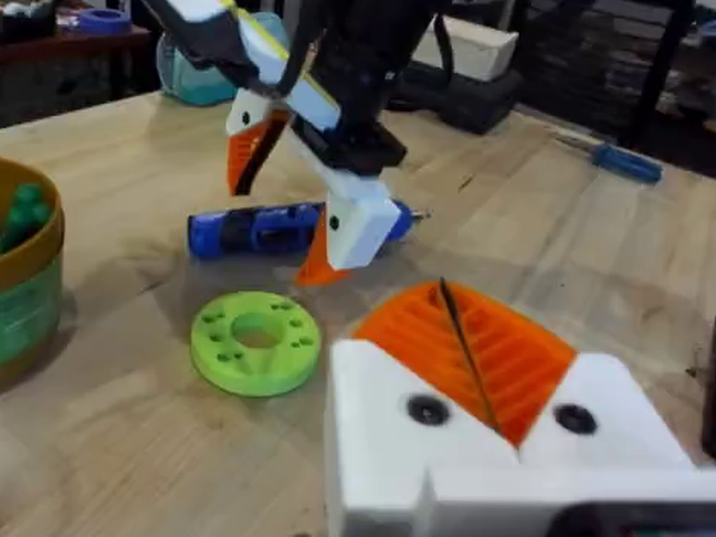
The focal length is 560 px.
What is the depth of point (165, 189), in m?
0.549
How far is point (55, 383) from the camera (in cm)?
34.1
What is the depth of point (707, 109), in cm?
127.6
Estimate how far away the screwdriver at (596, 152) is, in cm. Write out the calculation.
True size ≈ 15.0 cm
Edges: (555, 137), (660, 176)
Size in the image = √((660 − 555)² + (176 − 137)²) = 112 px
Distance from the camera = focal length × true size / size in the image = 560 × 15.0 / 112 = 75.0 cm
